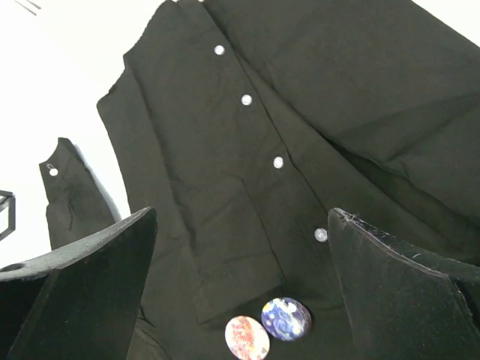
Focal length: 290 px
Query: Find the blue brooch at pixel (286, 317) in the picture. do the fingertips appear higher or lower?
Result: higher
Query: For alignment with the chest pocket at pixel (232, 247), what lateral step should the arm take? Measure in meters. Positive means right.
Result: -0.010
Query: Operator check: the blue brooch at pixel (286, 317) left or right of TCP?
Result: right
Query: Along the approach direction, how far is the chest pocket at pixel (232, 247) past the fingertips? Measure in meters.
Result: 0.056
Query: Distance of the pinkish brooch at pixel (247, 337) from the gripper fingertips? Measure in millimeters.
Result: 167
